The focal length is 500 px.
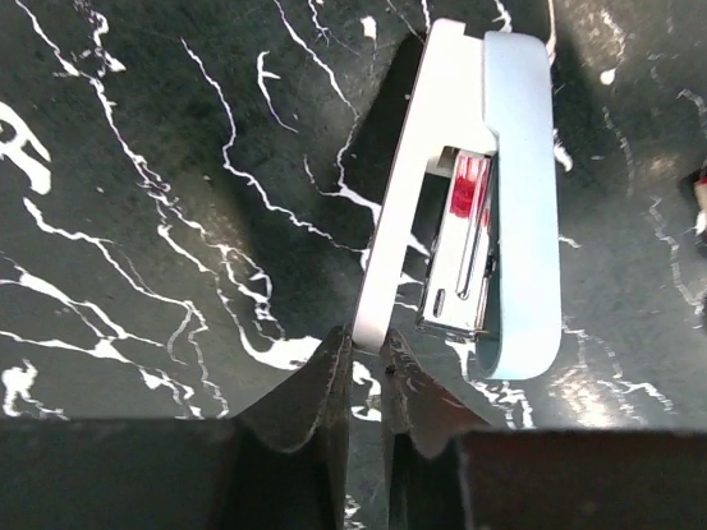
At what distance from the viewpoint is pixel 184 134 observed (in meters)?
0.172

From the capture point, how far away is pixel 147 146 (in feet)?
0.562

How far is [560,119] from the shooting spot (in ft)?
0.605

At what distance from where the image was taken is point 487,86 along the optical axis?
5.49 inches

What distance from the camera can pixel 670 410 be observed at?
0.743ft

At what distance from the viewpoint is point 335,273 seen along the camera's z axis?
191 millimetres

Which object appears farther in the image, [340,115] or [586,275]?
[586,275]

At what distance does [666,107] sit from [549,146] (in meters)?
0.090

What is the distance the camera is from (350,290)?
0.193 metres

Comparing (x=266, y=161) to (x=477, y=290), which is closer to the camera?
(x=477, y=290)

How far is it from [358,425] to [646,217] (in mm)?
147

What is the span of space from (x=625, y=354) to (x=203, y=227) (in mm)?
186

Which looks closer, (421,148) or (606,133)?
(421,148)

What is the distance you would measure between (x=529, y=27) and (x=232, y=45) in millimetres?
103

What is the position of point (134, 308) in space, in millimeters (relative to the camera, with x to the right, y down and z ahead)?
(-80, 16, 186)

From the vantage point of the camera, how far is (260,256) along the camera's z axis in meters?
0.186

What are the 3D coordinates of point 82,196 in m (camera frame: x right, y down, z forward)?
(-0.093, -0.024, 0.173)

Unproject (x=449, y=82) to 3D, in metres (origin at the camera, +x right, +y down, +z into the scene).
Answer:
(0.028, -0.052, 0.143)

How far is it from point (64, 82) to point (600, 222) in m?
0.200

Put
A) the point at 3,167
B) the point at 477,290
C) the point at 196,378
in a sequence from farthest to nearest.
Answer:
1. the point at 196,378
2. the point at 3,167
3. the point at 477,290

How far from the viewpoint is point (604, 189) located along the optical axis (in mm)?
194

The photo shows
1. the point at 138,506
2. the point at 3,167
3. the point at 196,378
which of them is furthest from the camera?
the point at 196,378
